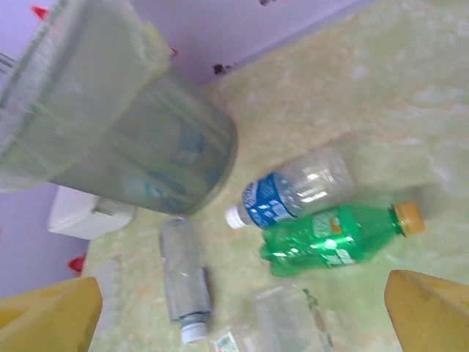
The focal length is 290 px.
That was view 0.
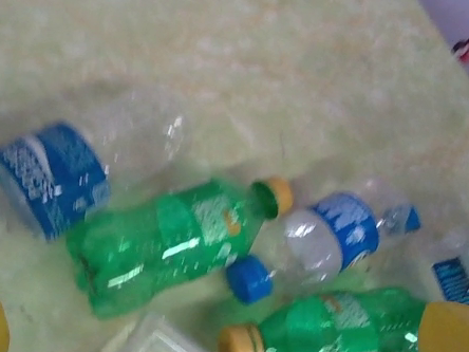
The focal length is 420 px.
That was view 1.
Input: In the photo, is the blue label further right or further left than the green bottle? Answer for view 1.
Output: Left
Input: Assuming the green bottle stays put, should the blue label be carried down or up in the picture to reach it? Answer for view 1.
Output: Down
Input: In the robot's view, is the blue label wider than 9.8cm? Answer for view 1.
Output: Nope
